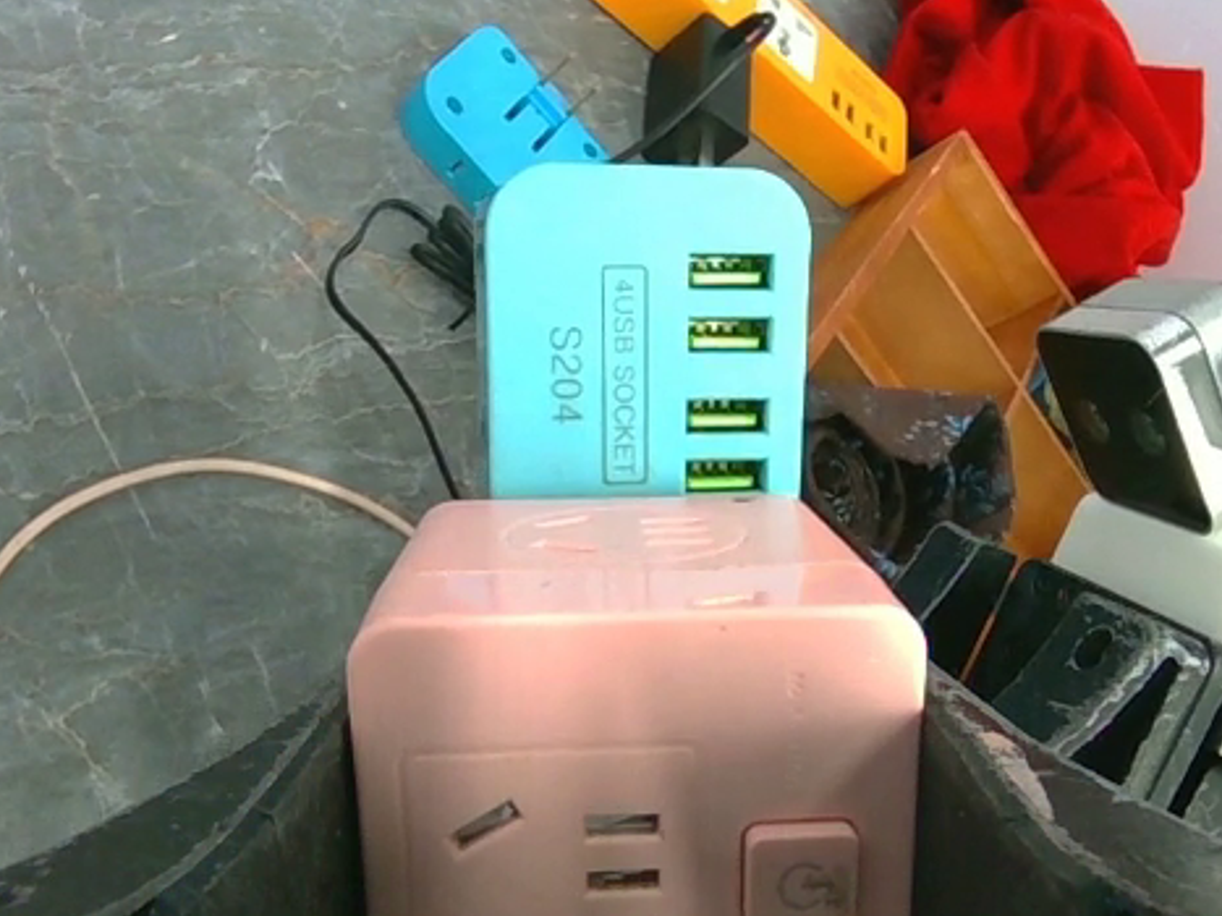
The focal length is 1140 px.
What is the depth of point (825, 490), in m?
0.342
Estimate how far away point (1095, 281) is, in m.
0.520
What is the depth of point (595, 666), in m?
0.113
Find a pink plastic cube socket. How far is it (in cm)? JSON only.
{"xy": [637, 666], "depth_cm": 11.3}
